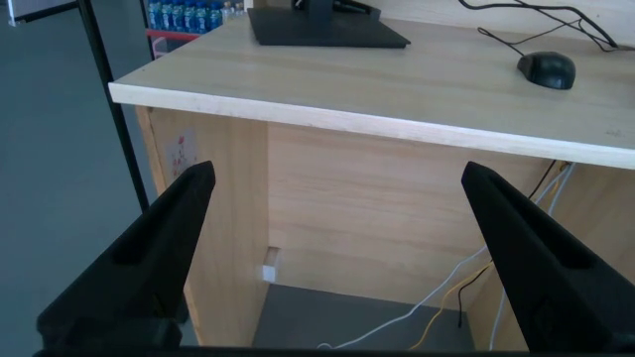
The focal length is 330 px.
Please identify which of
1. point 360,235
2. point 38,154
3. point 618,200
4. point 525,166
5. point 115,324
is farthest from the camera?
point 38,154

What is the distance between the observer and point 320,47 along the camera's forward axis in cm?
43.0

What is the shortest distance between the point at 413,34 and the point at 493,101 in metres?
0.25

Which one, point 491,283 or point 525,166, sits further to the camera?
point 491,283

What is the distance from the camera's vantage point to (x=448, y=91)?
1.100 ft

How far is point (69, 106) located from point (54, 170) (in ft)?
1.68

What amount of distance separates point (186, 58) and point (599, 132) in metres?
0.42

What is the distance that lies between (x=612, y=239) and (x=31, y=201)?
1.96m

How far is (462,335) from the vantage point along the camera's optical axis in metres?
1.02

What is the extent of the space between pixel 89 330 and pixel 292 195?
0.81 metres

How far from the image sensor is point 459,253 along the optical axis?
93.2 centimetres

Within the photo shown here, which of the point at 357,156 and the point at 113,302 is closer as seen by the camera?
the point at 113,302

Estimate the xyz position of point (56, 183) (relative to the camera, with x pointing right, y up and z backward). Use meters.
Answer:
(-1.171, 0.011, -1.468)

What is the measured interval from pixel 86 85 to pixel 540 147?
2.42 m

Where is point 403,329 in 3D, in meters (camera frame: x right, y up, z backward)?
(0.292, -0.459, -1.023)

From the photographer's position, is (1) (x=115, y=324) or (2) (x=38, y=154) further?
(2) (x=38, y=154)

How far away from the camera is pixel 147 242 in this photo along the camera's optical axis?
9.1 cm

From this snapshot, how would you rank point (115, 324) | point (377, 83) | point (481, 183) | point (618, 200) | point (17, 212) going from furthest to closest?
point (17, 212)
point (618, 200)
point (377, 83)
point (481, 183)
point (115, 324)

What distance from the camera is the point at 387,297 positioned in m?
1.10

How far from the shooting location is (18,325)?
104.0cm

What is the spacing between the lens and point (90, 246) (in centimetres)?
125.8

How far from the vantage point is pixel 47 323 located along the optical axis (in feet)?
0.21

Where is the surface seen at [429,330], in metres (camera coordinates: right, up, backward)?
(0.376, -0.463, -1.023)
